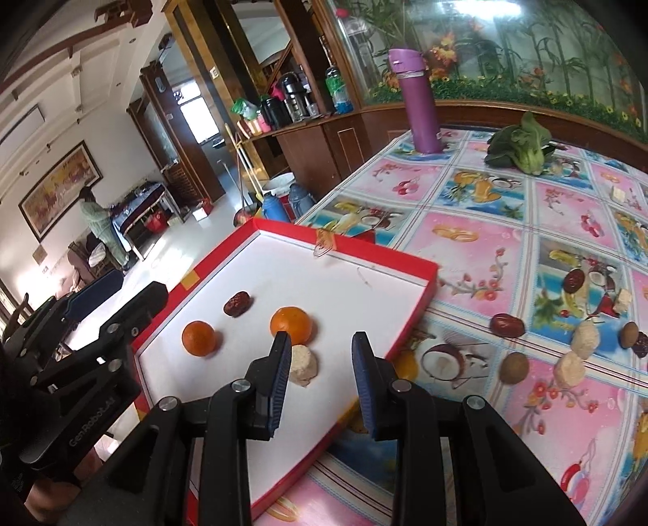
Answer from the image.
distance from camera to point (391,117), in inches? Round it. Don't use digits.
Answer:
forty-four inches
What's the distance to point (363,440) from the camera position, in inches? Round it. Don't use digits.
Answer:
five inches
Next, the distance between point (400,270) and point (391,117). I need it in inches. Round it. Don't use digits.
Answer:
fifty-one inches
How far does point (294,153) sit from point (287,432), in inches? Round it. Don't use digits.
Answer:
sixty-seven inches
Please compute the straight-line distance between point (363,440) and point (313,62). I need it in inches. Round it. Don't use digits.
Answer:
sixty-eight inches
Depth of point (294,153) from the viewer, in inches? Round it. Don't use digits.
Answer:
sixty-one inches
Which is more close to camera, point (400,270) or point (248,374)?
Answer:
point (248,374)
